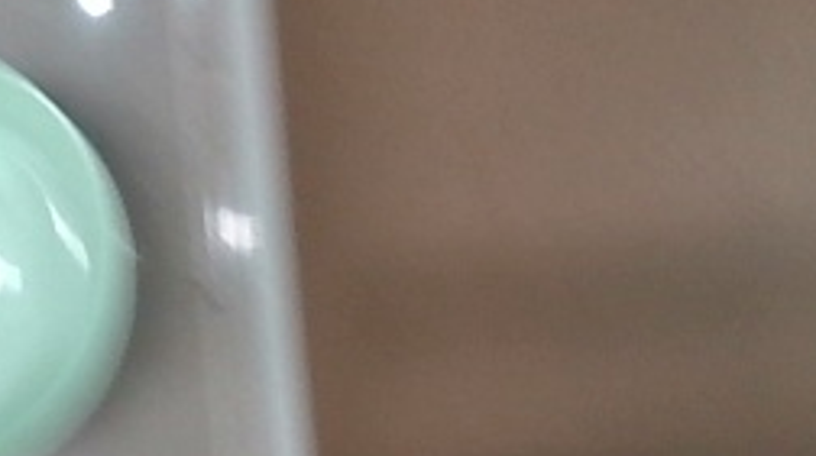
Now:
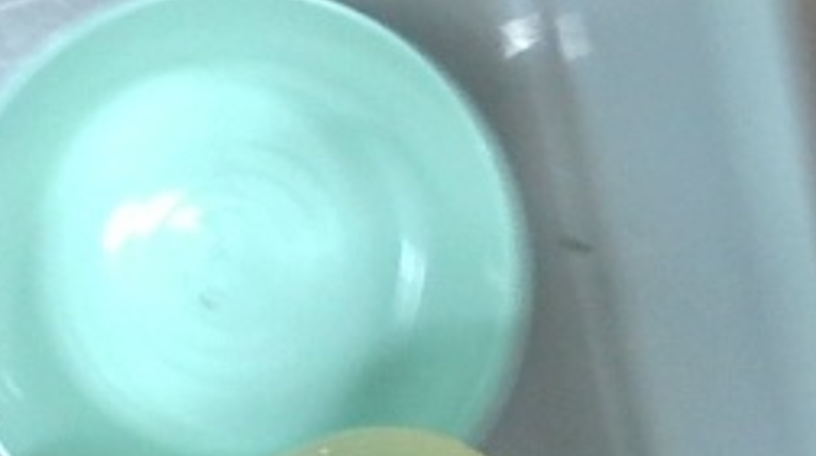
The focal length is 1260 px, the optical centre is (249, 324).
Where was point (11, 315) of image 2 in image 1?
out of view
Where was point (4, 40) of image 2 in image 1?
out of view
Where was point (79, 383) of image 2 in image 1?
out of view
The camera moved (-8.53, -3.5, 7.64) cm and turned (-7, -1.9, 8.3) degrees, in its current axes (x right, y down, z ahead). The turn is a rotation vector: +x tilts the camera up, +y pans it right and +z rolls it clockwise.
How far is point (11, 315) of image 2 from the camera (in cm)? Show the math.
Same point in image 1: out of view, so can't triangulate
Depth by eye ≈ 30.7 cm
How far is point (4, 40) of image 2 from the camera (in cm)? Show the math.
Same point in image 1: out of view, so can't triangulate
Depth by eye ≈ 30.3 cm
